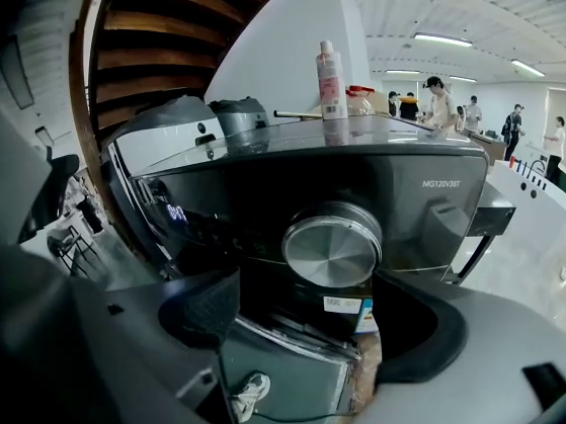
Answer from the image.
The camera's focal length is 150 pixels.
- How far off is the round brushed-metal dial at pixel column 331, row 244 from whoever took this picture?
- 0.085 m
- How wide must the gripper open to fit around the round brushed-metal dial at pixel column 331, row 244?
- 0.061 m
